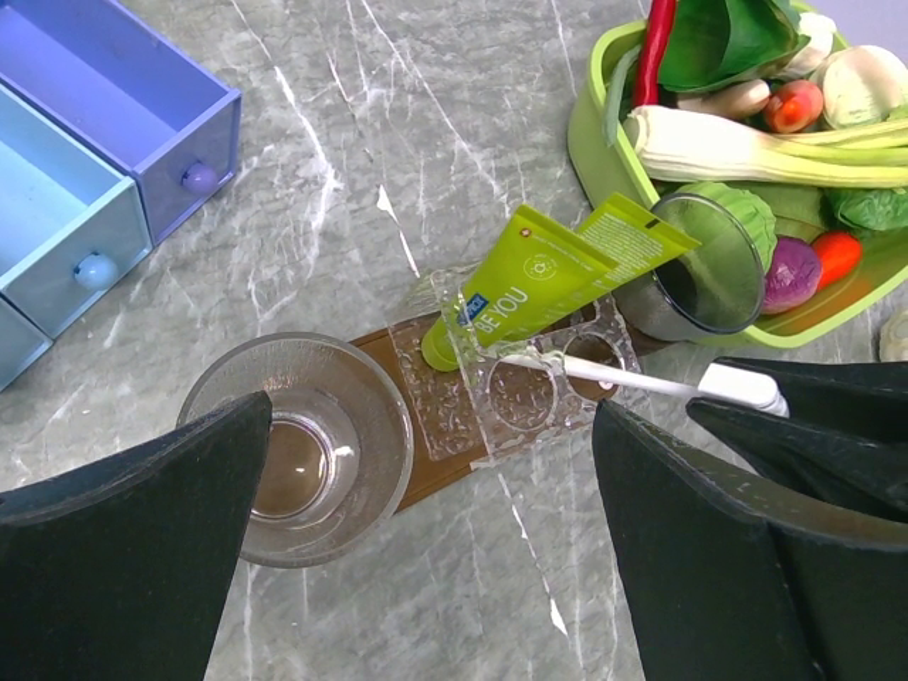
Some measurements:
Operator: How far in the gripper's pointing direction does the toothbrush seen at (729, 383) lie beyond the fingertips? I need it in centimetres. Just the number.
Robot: 4.1
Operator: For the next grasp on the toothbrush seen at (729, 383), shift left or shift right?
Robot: right
